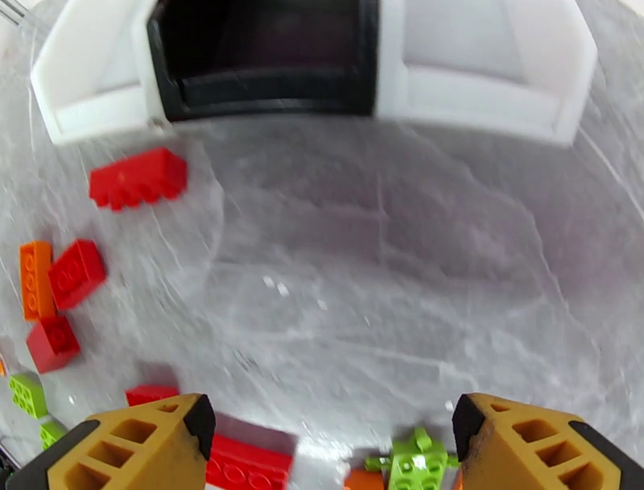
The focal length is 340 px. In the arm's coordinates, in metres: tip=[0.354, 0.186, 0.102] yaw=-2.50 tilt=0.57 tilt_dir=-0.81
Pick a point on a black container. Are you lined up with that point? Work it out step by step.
Black container: at (226, 56)
Going straight down, the gripper lands at: (348, 350)
Gap right in the picture ≈ -0.081 m
Gap up in the picture ≈ 0.193 m
Picture right, in the arm's axes = (cos(yaw), sin(yaw)) = (cos(-2.50), sin(-2.50)) = (-0.801, -0.598)
Picture up, in the arm's axes = (-sin(yaw), cos(yaw)) = (0.598, -0.801)
Move = gap right × picture right + gap up × picture up = -0.081 × (-0.801, -0.598) + 0.193 × (0.598, -0.801) = (0.180, -0.106) m
Goal = tip + move = (0.354, 0.186) + (0.180, -0.106) = (0.534, 0.080) m
Length of the move = √(0.180² + (-0.106)²) = 0.209 m
Lined up (within 0.02 m)? 0.209 ≥ 0.02, so no
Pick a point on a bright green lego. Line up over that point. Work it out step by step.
Bright green lego: at (419, 462)
Going straight down, the gripper lands at: (348, 350)
Gap right in the picture ≈ 0.041 m
Gap up in the picture ≈ -0.066 m
Picture right, in the arm's axes = (cos(yaw), sin(yaw)) = (cos(-2.50), sin(-2.50)) = (-0.801, -0.598)
Picture up, in the arm's axes = (-sin(yaw), cos(yaw)) = (0.598, -0.801)
Move = gap right × picture right + gap up × picture up = 0.041 × (-0.801, -0.598) + (-0.066) × (0.598, -0.801) = (-0.072, 0.028) m
Goal = tip + move = (0.354, 0.186) + (-0.072, 0.028) = (0.282, 0.214) m
Length of the move = √((-0.072)² + 0.028²) = 0.077 m
Lined up before the move (within 0.02 m)? 0.077 ≥ 0.02, so no
